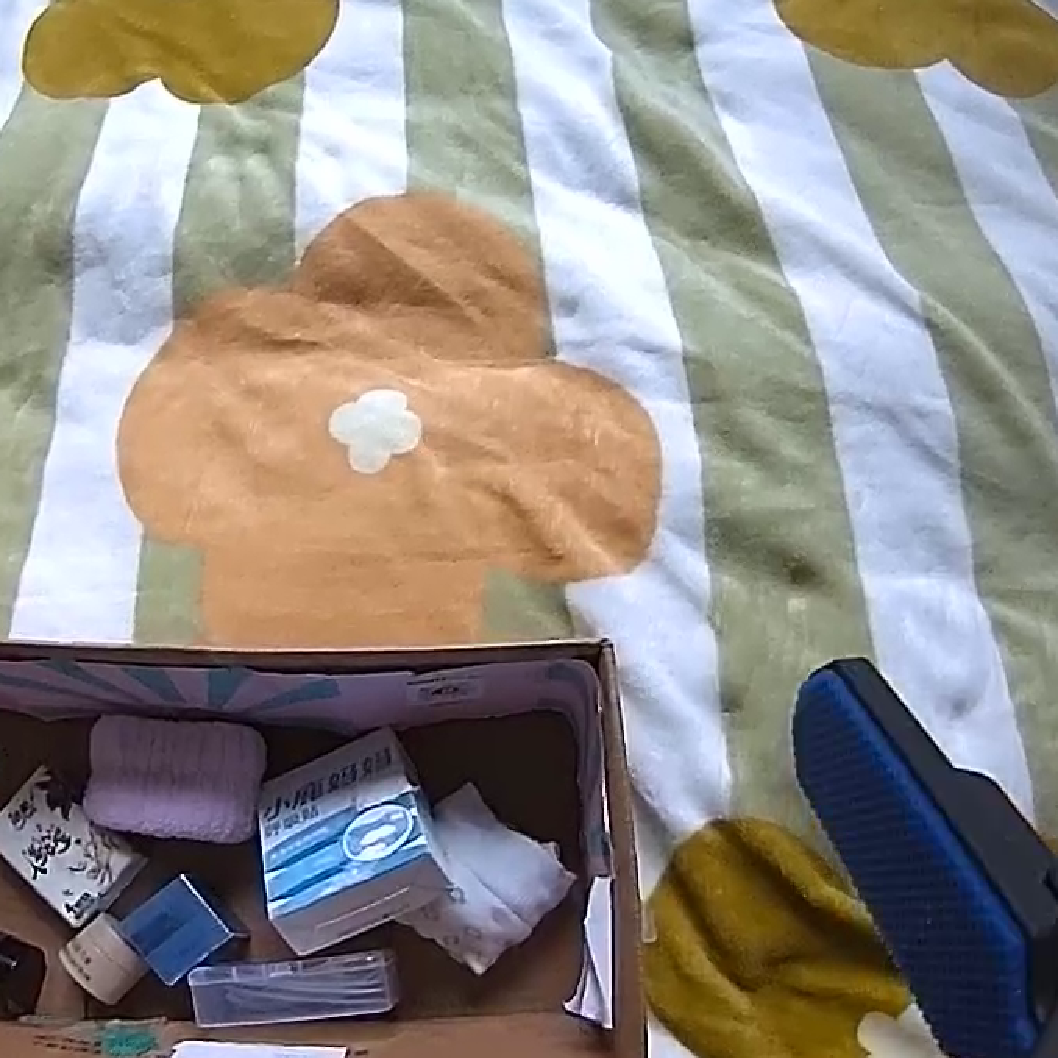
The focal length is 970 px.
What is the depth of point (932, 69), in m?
0.536
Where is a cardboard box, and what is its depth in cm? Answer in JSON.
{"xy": [518, 1047], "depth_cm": 29.1}
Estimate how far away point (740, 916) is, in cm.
33.5
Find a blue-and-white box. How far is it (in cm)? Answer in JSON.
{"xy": [345, 821], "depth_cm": 33.9}
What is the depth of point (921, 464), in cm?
41.5
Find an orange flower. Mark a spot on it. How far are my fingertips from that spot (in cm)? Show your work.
Where the fingertips would meet: at (401, 663), depth ≈ 12.9 cm
Orange flower: at (362, 440), depth ≈ 47.2 cm
Ahead = object depth - fingertip depth = 47.2 - 12.9 = 34.3 cm
Right of the fingertips ≈ -1.6 cm
Down from the fingertips ≈ -1.5 cm
Straight-line distance = √(ahead² + right² + down²) = √(34.3² + (-1.6)² + (-1.5)²) = 34.4 cm
